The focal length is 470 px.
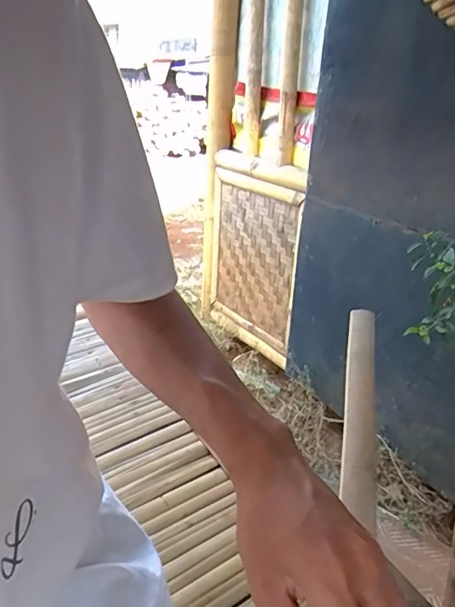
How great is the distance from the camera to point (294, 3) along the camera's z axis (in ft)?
4.224

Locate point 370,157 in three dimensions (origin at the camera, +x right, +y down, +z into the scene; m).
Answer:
(0.367, -0.374, 1.219)

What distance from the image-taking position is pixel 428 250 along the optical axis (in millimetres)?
694

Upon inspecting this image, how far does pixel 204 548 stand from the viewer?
46.2cm

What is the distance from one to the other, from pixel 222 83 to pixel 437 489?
4.544 feet

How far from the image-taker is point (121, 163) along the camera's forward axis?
0.806 feet

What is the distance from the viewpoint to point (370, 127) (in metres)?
1.161

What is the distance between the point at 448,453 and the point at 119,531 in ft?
3.393

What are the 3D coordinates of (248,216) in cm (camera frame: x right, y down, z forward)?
(7.1, -29.3, 159.5)

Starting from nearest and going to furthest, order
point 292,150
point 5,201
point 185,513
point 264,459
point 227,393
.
point 5,201 < point 264,459 < point 227,393 < point 185,513 < point 292,150

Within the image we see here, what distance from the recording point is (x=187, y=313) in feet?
1.262

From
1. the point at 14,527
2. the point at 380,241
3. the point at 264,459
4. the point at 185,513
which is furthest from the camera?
the point at 380,241

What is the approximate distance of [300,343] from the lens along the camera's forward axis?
146.8 centimetres

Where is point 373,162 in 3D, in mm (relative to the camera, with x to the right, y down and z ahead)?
(375, -361, 1213)

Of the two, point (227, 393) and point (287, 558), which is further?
point (227, 393)

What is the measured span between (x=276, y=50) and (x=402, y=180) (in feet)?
1.865

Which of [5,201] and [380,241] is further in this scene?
[380,241]

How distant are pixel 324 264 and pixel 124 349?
3.349 feet

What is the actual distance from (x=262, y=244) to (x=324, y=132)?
16.77 inches

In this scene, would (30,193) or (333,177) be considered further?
(333,177)

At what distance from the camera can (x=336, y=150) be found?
127.0 centimetres

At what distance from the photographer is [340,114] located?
118.7 centimetres

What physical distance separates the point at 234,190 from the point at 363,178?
0.498 meters
